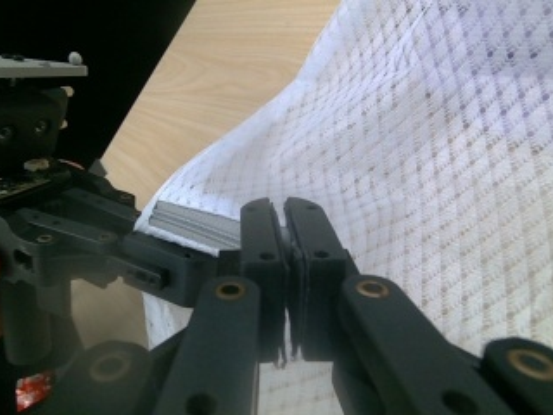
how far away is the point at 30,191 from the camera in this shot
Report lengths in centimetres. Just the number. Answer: 14.1
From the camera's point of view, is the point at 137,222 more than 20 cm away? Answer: Nope.
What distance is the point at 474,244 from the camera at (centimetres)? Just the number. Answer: 14.5
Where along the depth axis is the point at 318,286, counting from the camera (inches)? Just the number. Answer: 3.0
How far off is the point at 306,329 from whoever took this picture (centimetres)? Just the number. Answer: 7.8
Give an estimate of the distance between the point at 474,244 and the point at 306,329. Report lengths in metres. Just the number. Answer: 0.095
